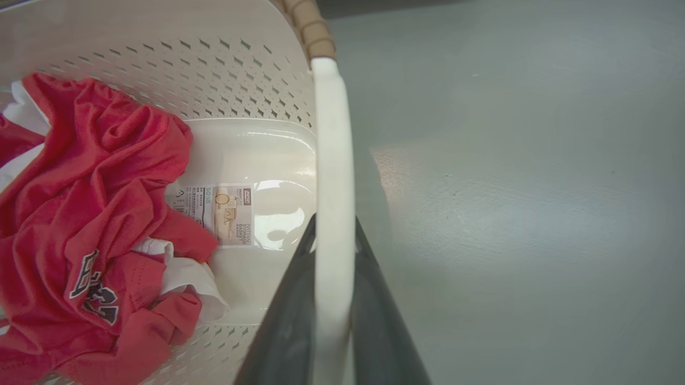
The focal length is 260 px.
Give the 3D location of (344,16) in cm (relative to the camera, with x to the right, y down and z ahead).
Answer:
(0.1, -16.6, 21.9)

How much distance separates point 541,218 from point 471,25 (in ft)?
0.516

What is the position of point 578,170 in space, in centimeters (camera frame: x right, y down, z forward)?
(17.0, -3.1, 18.7)

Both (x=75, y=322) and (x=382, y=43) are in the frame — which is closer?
(x=75, y=322)

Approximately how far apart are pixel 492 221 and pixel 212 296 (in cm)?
21.6

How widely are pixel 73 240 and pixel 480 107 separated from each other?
0.287m

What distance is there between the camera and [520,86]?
19.4cm

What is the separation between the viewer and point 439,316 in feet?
0.666

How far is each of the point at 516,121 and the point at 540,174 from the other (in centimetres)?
4.3

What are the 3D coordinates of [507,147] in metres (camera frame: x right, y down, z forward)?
(0.123, -0.049, 0.196)

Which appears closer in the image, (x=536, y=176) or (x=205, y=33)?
(x=205, y=33)

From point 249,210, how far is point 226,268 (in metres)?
0.054

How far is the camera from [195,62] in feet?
0.548

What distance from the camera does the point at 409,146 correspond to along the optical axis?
0.690ft

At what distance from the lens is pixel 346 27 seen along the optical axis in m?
0.219

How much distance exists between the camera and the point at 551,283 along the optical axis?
19.0cm

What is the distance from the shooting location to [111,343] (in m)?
0.165

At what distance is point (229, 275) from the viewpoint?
22.9 cm

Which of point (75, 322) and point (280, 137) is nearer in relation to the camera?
point (75, 322)

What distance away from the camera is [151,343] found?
0.161 m

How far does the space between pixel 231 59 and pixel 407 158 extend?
14.0 centimetres
